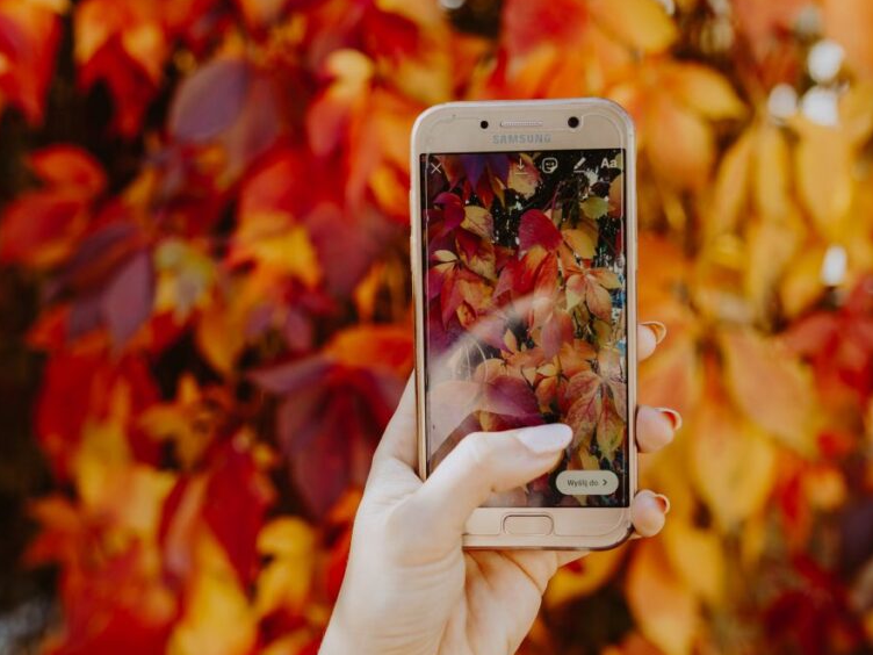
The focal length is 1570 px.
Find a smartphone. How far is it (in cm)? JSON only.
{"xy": [532, 306], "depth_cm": 50.7}
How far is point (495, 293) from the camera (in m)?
0.51
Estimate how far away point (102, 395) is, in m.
0.68
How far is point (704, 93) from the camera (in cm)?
61.0
